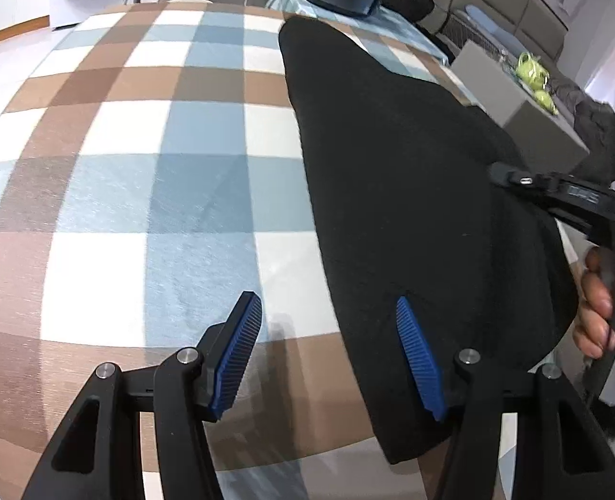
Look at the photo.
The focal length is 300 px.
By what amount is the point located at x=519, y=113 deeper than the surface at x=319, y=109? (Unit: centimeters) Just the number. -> 32.0
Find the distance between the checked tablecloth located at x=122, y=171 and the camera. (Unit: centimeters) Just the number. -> 16.8
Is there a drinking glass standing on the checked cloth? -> No, there is no drinking glass on the cloth.
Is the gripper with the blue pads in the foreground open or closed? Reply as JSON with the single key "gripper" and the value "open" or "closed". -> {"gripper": "open"}
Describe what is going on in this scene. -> A piece of black fabric lies on a surface covered with a checked cloth in brown, blue and white. A gripper with blue pads is in the foreground, and a hand is visible at the right beside another dark gripping tool that reaches the fabric. Some other items, including something green, are in the background.
